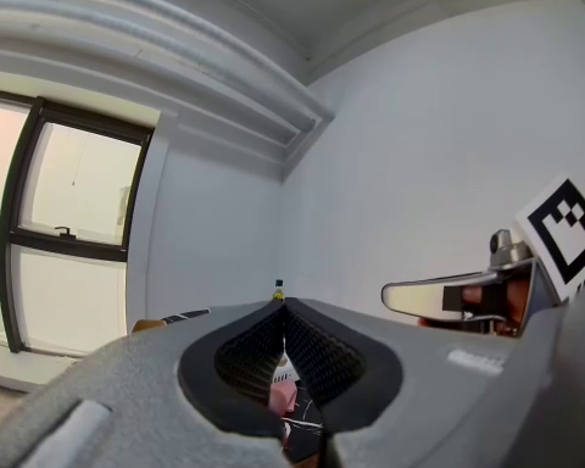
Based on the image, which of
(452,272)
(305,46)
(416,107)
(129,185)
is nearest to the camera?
(452,272)

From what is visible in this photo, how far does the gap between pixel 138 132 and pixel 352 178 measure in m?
1.524

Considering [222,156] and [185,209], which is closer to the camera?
[185,209]

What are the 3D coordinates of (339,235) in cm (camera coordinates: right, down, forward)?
(28.6, 1.4, 110.9)

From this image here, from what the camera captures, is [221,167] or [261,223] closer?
[221,167]

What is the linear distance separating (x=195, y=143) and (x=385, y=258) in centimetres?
134.8

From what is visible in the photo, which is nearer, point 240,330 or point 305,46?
point 240,330

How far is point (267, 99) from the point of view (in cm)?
103.1

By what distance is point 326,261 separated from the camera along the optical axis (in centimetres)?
116.2

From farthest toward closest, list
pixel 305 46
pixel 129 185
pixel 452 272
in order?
pixel 305 46 > pixel 129 185 > pixel 452 272

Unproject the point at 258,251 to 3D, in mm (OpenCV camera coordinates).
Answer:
(-261, 141, 1429)

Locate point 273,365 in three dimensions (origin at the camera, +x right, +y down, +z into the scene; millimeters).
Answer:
(-11, 77, 98)

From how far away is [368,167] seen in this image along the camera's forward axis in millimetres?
990

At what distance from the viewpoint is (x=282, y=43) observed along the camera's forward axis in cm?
134.4

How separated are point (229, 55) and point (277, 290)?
4.184 ft

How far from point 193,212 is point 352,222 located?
98.8 centimetres

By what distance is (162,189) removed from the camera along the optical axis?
94.0cm

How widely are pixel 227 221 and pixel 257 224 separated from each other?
0.828 feet

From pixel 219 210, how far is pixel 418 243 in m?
1.190

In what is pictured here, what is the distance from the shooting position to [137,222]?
838 mm

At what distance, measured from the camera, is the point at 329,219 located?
1.168 m

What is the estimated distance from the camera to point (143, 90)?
730mm

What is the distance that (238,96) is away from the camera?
1049 mm
